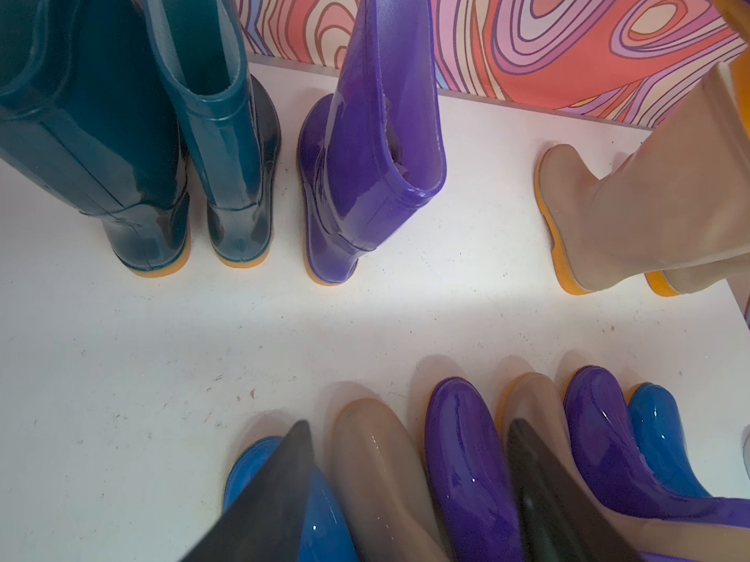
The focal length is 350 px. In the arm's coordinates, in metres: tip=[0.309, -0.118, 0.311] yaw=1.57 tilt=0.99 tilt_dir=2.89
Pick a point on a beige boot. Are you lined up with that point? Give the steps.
Beige boot: at (694, 202)
Where the gripper would land if lowered vertically: (302, 439)
Error right in the picture: about 0.328 m
Error up in the picture: about 0.190 m
Picture right, in the arm's axes = (cos(yaw), sin(yaw)) = (cos(1.57), sin(1.57)) = (0.001, 1.000)
Picture up, in the arm's axes = (-sin(yaw), cos(yaw)) = (-1.000, 0.001)
Move = error right * picture right + error up * picture up = 0.328 * (0.001, 1.000) + 0.190 * (-1.000, 0.001) = (-0.190, 0.328) m
Goal = tip + move = (0.309, -0.118) + (-0.190, 0.328) = (0.119, 0.210) m
Distance to move = sqrt((-0.190)^2 + 0.328^2) = 0.379 m
Lined up (within 0.02 m)? 0.379 >= 0.02, so no
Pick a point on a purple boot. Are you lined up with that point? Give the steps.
Purple boot: at (614, 468)
Where the gripper would land if lowered vertically: (302, 439)
Error right in the picture: about 0.312 m
Error up in the picture: about -0.028 m
Picture right, in the arm's axes = (cos(yaw), sin(yaw)) = (cos(1.57), sin(1.57)) = (0.001, 1.000)
Picture up, in the arm's axes = (-sin(yaw), cos(yaw)) = (-1.000, 0.001)
Move = error right * picture right + error up * picture up = 0.312 * (0.001, 1.000) + (-0.028) * (-1.000, 0.001) = (0.028, 0.312) m
Goal = tip + move = (0.309, -0.118) + (0.028, 0.312) = (0.337, 0.194) m
Distance to move = sqrt(0.028^2 + 0.312^2) = 0.313 m
Lined up (within 0.02 m)? 0.313 >= 0.02, so no
